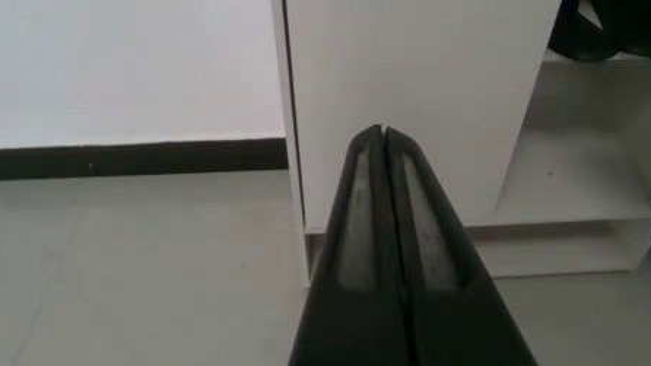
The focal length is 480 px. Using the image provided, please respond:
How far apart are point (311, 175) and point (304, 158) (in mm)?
27

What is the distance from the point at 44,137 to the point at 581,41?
791mm

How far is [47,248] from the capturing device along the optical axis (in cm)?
75.4

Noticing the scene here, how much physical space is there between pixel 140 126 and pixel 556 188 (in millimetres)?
635

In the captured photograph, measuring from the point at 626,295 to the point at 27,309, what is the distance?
0.846m

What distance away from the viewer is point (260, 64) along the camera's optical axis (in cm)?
71.1

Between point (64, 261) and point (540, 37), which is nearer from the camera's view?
point (540, 37)

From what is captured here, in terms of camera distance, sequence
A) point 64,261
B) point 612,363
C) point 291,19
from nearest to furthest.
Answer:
point 291,19 < point 612,363 < point 64,261

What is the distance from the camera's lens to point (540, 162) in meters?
0.665

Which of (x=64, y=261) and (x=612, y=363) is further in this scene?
(x=64, y=261)

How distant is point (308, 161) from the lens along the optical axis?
1.618 feet

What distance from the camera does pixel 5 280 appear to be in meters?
0.720

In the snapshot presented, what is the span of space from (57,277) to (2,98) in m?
0.286

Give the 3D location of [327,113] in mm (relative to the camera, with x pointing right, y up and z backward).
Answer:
(3, 67, -452)

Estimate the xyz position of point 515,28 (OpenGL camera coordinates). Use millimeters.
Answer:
(165, 134, -402)

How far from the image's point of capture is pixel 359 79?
1.402 ft

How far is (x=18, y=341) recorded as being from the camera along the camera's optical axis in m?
0.655

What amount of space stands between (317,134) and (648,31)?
38.2cm

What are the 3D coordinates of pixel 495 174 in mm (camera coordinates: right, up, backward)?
(191, 10, -532)

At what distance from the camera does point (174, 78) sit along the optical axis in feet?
2.375

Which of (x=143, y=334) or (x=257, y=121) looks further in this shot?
(x=257, y=121)

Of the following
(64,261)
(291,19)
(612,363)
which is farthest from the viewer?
(64,261)

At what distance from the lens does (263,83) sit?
734 millimetres
